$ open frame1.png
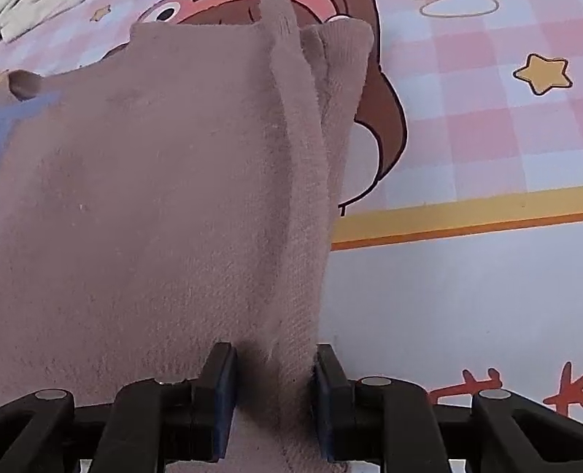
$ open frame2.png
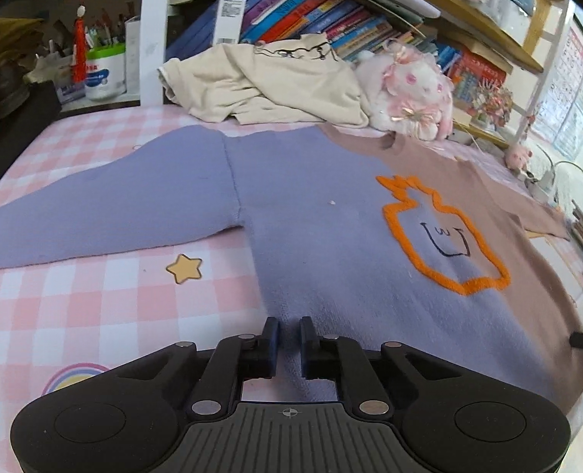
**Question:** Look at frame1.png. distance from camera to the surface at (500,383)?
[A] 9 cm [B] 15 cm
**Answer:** [B] 15 cm

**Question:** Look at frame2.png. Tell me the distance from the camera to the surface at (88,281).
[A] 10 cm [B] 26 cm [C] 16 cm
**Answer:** [C] 16 cm

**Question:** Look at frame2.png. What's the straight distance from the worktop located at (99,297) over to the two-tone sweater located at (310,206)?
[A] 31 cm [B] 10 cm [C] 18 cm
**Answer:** [C] 18 cm

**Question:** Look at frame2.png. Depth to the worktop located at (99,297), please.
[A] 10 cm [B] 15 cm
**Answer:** [B] 15 cm

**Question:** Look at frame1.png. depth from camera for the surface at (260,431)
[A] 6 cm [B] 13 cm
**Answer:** [B] 13 cm

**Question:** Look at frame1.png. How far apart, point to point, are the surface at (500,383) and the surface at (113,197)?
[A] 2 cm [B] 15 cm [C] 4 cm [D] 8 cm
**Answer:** [B] 15 cm

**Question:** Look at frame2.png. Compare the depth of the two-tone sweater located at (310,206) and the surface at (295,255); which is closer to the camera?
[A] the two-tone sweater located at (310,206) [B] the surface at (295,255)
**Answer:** [B] the surface at (295,255)

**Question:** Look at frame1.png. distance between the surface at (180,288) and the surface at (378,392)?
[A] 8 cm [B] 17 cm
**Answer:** [A] 8 cm

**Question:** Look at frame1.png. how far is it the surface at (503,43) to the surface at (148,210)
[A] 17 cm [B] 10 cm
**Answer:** [A] 17 cm

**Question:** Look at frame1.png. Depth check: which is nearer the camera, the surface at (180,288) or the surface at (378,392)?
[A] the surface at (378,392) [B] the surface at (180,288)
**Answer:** [A] the surface at (378,392)

